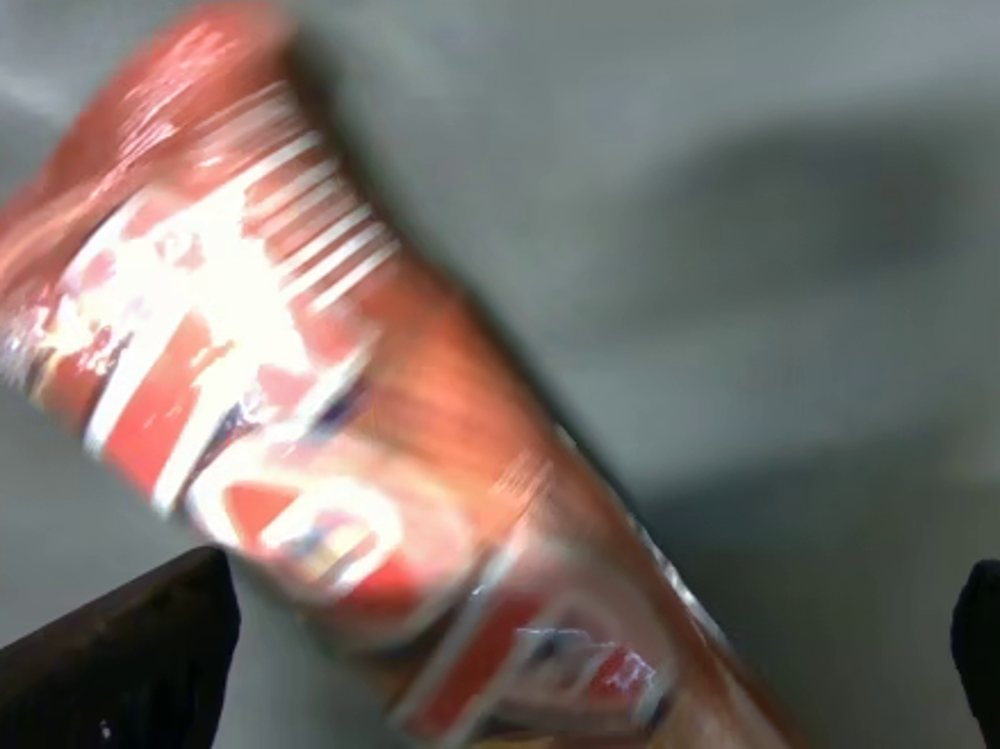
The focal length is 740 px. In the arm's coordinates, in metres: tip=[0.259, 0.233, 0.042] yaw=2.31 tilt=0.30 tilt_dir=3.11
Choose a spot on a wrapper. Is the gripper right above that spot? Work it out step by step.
Wrapper: at (203, 303)
Going straight down, the gripper lands at: (587, 599)
Error right in the picture ≈ -0.044 m
Error up in the picture ≈ 0.039 m
Picture right, in the arm's axes = (cos(yaw), sin(yaw)) = (cos(2.31), sin(2.31)) = (-0.674, 0.739)
Picture up, in the arm's axes = (-sin(yaw), cos(yaw)) = (-0.739, -0.674)
Move = error right * picture right + error up * picture up = -0.044 * (-0.674, 0.739) + 0.039 * (-0.739, -0.674) = (0.001, -0.059) m
Target = tip + move = (0.259, 0.233) + (0.001, -0.059) = (0.260, 0.174) m
Length of the move = sqrt(0.001^2 + (-0.059)^2) = 0.059 m
Lined up (within 0.02 m)? 0.059 >= 0.02, so no
